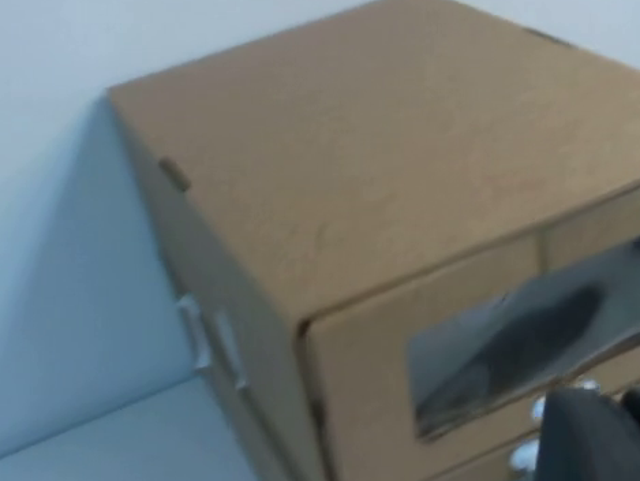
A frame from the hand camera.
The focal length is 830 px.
Has the spot at 405,209 got more than 200 mm of space between it and the camera? Answer: yes
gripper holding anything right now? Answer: It doesn't appear to be holding anything that can be seen.
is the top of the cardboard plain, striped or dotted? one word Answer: plain
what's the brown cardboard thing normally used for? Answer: storing or packing items
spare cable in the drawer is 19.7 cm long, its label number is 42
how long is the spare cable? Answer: 19.7 cm
